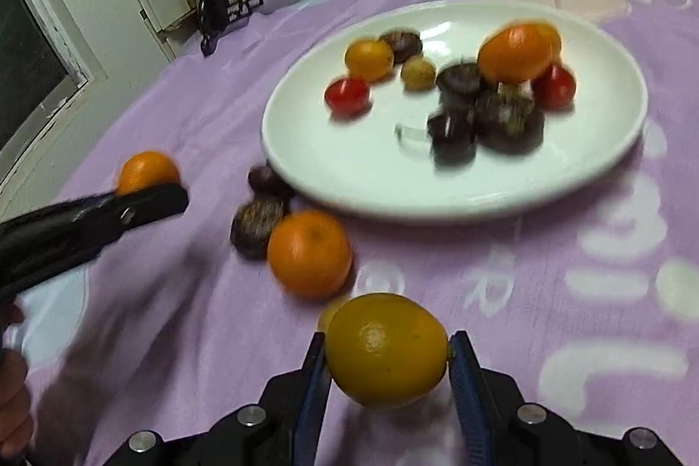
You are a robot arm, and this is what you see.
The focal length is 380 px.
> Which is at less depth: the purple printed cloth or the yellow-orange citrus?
The yellow-orange citrus
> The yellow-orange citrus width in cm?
3.6 cm
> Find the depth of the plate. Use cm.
22.6 cm
